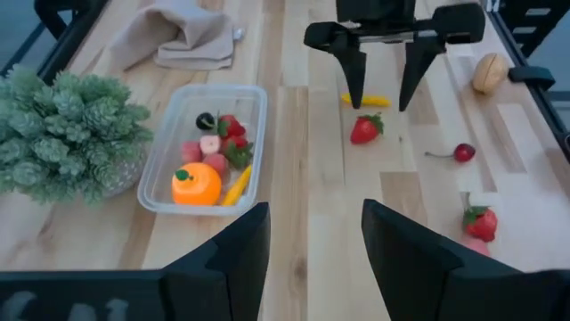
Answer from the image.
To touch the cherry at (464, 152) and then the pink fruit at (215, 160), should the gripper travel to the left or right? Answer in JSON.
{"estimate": "left"}
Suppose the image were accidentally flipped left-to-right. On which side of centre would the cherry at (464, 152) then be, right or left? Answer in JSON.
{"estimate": "left"}
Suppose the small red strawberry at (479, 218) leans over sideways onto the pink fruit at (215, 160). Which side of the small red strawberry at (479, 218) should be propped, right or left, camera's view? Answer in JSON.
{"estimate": "left"}
